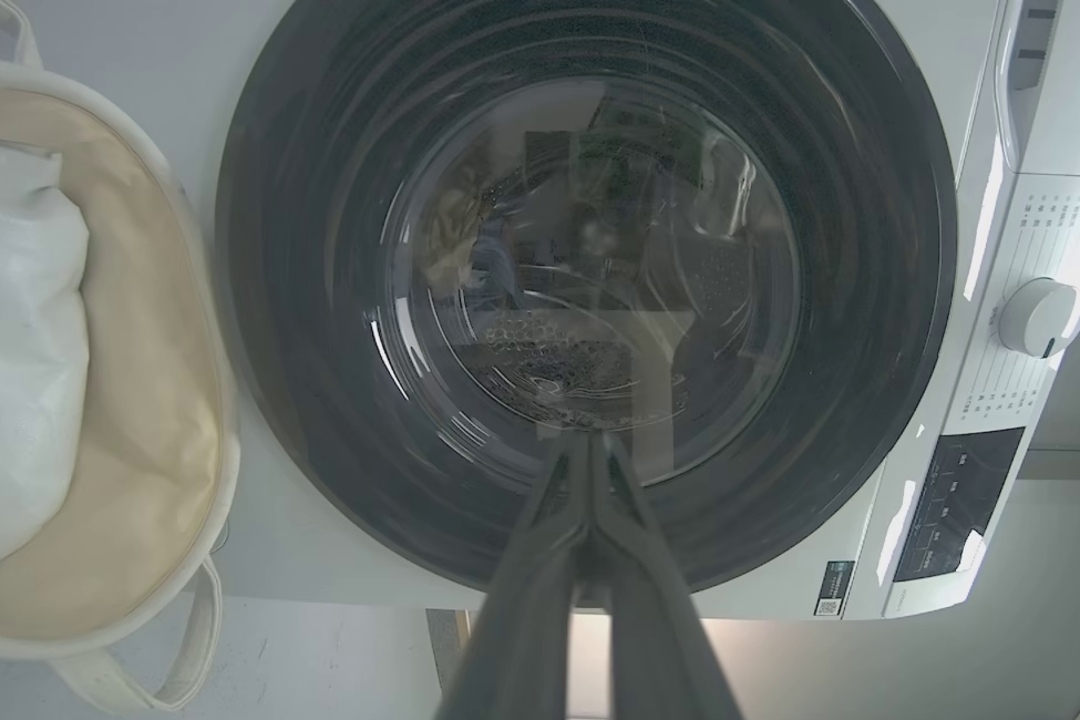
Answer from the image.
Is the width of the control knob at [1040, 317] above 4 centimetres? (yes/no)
yes
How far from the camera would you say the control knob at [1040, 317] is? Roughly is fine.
about 16 inches
